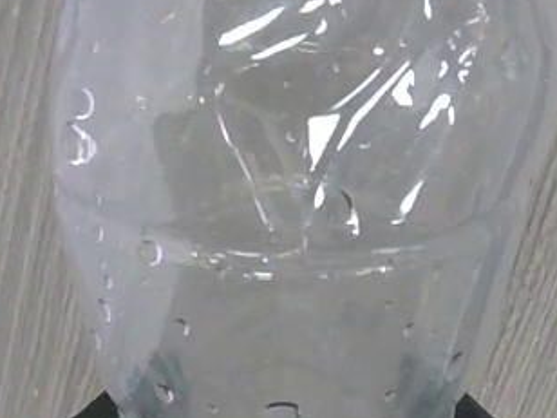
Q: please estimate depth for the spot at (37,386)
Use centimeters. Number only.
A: 34
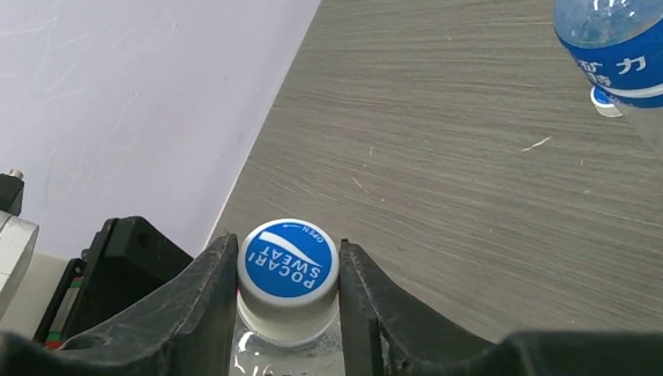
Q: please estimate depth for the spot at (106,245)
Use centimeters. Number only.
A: 21
